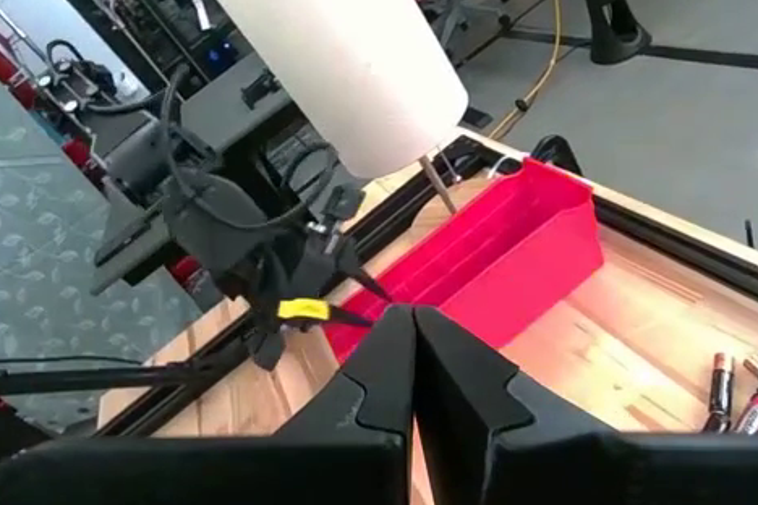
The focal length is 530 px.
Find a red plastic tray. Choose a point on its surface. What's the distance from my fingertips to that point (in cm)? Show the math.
Where the fingertips would meet: at (422, 330), depth: about 10.9 cm
Red plastic tray: at (511, 254), depth: about 47.0 cm
Ahead = object depth - fingertip depth = 47.0 - 10.9 = 36.1 cm
Right of the fingertips: about 11.4 cm
Down from the fingertips: about -0.6 cm
Total distance = sqrt(ahead^2 + right^2 + down^2) = sqrt(36.1^2 + 11.4^2 + (-0.6)^2) = 37.9 cm
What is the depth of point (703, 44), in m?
2.20
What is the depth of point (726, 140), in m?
1.76
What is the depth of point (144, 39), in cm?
321.5
